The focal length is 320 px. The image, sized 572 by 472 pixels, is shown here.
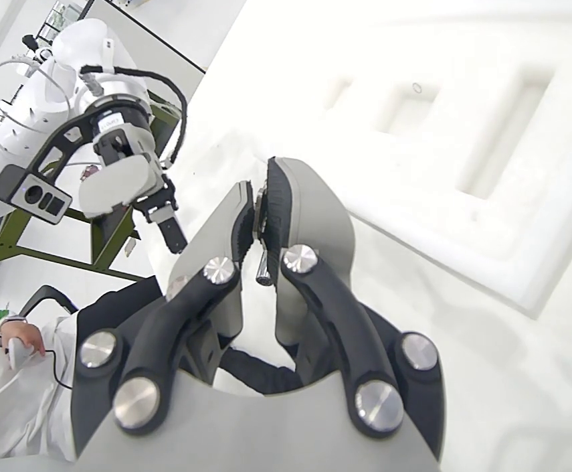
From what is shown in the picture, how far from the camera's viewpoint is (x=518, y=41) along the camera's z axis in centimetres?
21.8

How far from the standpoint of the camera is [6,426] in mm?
692

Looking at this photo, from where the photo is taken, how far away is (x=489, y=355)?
0.752ft

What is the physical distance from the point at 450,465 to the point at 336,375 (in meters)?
0.23

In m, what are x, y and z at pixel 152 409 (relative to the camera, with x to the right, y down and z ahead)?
(-0.024, 0.030, 0.060)

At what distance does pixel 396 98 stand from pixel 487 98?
0.265ft

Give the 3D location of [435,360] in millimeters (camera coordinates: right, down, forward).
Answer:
(32, 27, 74)

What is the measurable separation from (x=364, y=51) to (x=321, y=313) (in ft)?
1.09

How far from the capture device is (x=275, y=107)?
462 millimetres

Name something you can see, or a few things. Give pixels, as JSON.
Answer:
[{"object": "key", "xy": [263, 276]}]

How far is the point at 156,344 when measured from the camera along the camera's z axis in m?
0.07

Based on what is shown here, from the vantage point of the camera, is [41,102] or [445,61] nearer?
[445,61]

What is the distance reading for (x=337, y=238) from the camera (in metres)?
0.10

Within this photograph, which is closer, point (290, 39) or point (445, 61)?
point (445, 61)

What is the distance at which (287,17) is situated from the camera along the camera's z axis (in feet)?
1.66

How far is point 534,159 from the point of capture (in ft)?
0.65

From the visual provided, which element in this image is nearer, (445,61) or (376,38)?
(445,61)

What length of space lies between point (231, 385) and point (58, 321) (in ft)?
2.45
